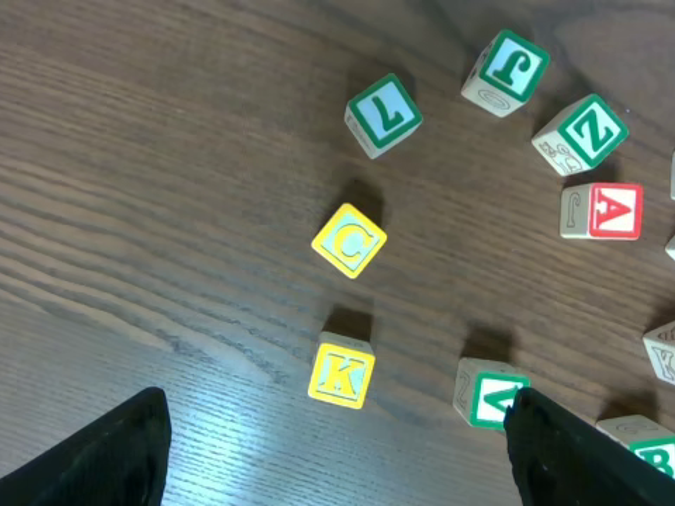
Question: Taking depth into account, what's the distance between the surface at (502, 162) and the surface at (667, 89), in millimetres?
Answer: 112 mm

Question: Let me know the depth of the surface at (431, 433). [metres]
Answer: 0.275 m

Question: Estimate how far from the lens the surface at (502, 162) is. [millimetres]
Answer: 273 mm

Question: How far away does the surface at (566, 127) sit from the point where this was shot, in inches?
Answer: 9.6 in

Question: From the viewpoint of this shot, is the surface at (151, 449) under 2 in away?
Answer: No

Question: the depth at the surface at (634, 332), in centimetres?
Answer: 27.9 cm

